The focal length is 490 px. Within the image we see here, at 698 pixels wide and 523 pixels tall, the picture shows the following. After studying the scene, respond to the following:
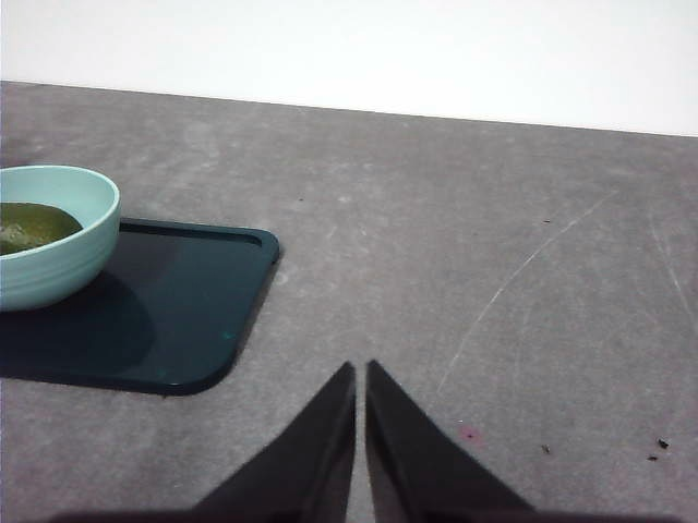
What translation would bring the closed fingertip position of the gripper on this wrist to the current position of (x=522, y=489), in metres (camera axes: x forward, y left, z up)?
(0.099, -0.073, -0.074)

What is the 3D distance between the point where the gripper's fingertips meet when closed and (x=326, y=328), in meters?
0.182

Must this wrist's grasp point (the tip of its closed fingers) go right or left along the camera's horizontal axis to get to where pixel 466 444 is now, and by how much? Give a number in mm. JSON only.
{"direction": "right", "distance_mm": 52}

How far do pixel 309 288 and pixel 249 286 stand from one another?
40 mm

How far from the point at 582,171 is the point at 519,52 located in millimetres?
186

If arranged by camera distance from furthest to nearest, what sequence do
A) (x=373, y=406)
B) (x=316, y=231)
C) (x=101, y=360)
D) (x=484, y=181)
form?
(x=484, y=181), (x=316, y=231), (x=101, y=360), (x=373, y=406)

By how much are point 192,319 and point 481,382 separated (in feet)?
0.569

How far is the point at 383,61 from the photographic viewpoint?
638 mm

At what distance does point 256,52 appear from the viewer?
0.648 m

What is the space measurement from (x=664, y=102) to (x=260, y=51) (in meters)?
0.525

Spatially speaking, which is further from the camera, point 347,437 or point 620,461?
point 620,461

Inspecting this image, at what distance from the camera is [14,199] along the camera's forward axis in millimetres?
333

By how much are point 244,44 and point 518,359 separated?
54.6 centimetres

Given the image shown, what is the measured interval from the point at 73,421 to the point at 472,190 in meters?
0.379

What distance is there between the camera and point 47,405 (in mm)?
246

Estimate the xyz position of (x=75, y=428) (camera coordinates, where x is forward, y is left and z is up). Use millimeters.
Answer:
(236, 134, -81)

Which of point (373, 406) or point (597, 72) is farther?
point (597, 72)

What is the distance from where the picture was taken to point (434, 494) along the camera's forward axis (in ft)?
0.227

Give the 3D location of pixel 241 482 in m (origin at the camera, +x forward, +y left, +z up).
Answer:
(0.073, 0.017, -0.033)

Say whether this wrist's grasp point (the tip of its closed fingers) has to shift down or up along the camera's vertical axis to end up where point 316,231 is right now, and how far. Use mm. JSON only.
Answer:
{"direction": "up", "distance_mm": 53}

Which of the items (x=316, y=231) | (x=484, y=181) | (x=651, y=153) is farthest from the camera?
(x=651, y=153)

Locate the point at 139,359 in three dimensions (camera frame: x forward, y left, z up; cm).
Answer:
(26.9, 11.9, -5.4)

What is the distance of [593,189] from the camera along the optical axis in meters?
0.499

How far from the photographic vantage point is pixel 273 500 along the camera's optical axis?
6.8 cm

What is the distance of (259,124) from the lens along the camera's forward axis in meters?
0.604

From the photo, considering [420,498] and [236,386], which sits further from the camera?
[236,386]

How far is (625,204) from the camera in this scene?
474mm
